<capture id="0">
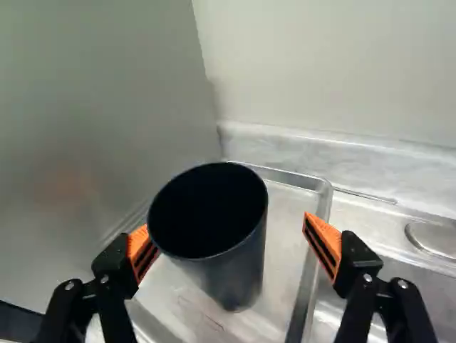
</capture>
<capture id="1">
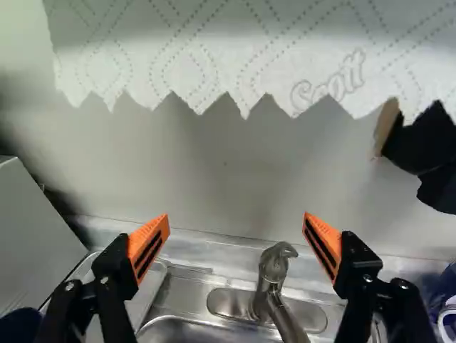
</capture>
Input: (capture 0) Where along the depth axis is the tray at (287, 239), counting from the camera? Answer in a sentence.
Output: The camera is separated from the tray at (287, 239) by 25.8 cm.
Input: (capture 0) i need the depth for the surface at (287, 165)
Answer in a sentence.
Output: From where the picture was taken, the surface at (287, 165) is about 37.0 cm away.
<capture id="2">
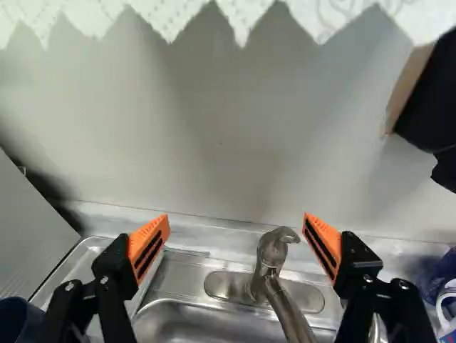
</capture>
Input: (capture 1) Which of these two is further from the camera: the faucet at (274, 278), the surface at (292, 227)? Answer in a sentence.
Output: When the faucet at (274, 278) and the surface at (292, 227) are compared by camera distance, the farther is the surface at (292, 227).
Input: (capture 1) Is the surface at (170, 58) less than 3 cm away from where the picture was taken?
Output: No.
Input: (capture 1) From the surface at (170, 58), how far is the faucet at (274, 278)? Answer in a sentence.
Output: The real-world distance between the surface at (170, 58) and the faucet at (274, 278) is approximately 31.0 cm.
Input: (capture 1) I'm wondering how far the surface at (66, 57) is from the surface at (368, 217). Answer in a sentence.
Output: The surface at (368, 217) and the surface at (66, 57) sit about 44.8 cm from each other.
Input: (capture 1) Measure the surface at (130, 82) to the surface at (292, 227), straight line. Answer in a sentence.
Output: The distance separating the surface at (130, 82) and the surface at (292, 227) is roughly 38.0 cm.
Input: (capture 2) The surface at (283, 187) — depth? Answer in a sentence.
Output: As far as I can tell, the surface at (283, 187) is 32.6 cm from the camera.
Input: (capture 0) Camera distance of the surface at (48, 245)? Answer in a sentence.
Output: Looking through the camera, the surface at (48, 245) is about 15.0 cm away.
